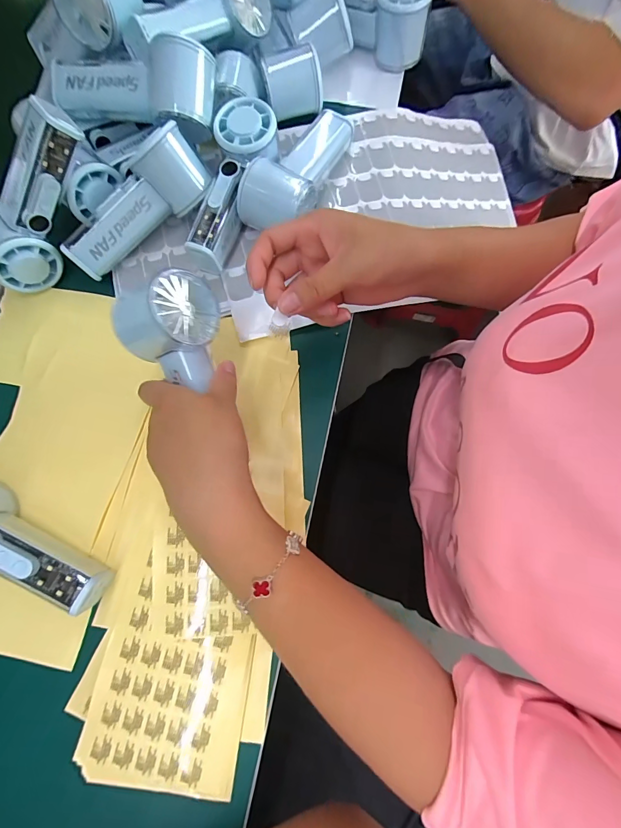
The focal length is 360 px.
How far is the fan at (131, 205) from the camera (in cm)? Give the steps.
Endpoints: (191, 147), (84, 272)
Actual size ≈ 15.6 cm
Size in pixels = √((191 - 84)² + (272 - 147)²) = 165 px
Depth = focal length · actual size / size in pixels = 360 · 15.6 / 165 = 34.0 cm
